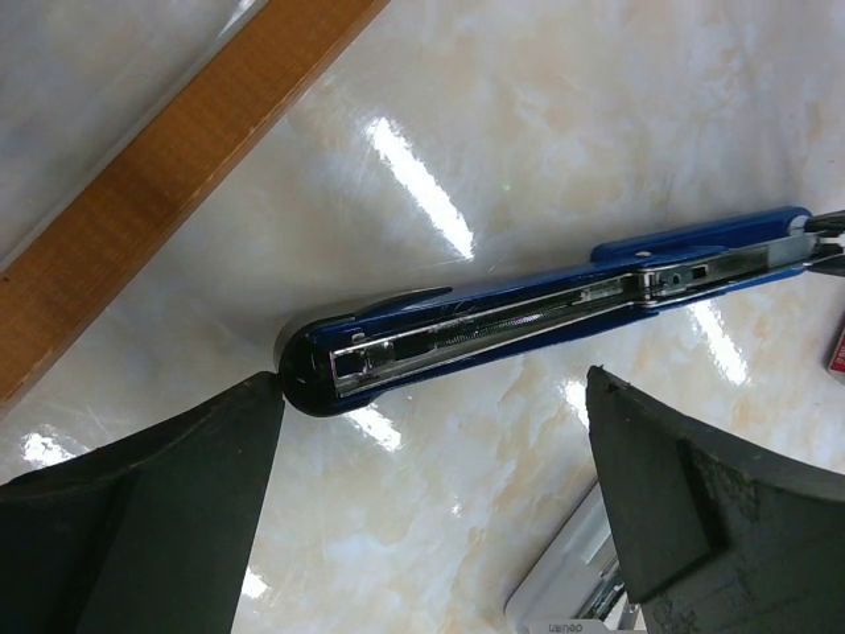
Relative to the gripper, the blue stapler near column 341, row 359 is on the left.
